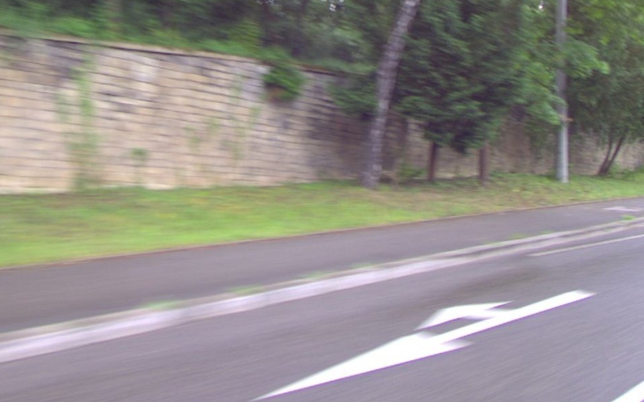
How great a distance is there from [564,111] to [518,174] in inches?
108

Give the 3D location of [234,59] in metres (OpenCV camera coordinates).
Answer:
(-2.14, -3.34, 16.23)

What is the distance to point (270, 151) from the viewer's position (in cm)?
1748

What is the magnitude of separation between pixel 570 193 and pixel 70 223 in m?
16.1

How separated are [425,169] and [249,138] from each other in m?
7.47

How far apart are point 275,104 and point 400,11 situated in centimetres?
383

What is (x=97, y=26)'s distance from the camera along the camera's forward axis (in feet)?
46.1

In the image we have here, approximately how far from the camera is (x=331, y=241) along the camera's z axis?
10143 millimetres

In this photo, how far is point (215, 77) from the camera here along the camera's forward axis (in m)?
15.8

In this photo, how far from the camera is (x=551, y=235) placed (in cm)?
1203

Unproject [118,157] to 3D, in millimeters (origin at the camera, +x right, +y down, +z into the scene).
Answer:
(-4312, -863, 13897)

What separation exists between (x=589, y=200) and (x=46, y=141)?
49.0ft

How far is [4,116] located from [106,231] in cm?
394

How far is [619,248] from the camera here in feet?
38.3

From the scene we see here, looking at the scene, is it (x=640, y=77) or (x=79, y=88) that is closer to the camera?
(x=79, y=88)

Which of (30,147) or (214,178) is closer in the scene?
(30,147)

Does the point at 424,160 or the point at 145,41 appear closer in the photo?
the point at 145,41

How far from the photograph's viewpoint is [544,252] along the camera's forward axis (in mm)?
11062

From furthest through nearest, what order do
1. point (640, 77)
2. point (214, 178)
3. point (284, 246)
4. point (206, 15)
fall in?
point (640, 77), point (206, 15), point (214, 178), point (284, 246)

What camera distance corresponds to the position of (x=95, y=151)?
13.4 metres

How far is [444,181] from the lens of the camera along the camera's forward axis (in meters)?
20.6

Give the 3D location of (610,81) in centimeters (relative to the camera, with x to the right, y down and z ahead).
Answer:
(982, -405, 2468)

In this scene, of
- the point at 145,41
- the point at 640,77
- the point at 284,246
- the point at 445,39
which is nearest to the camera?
the point at 284,246
